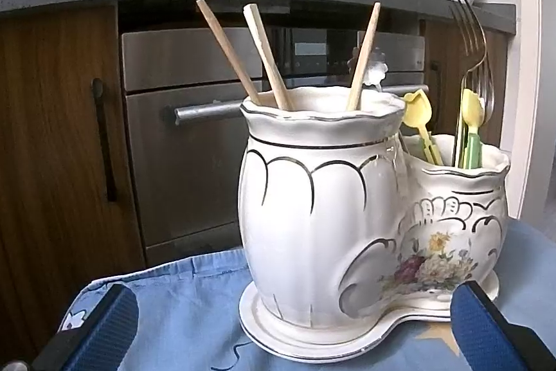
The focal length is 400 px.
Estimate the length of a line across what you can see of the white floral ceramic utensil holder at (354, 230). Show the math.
Real size ≈ 14.0 cm
Edge pixels: (368, 332), (377, 92)
Size in pixels = √((377 − 368)² + (332 − 92)²) = 240 px
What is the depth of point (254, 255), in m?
0.206
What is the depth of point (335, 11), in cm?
66.4
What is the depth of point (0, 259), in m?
0.392
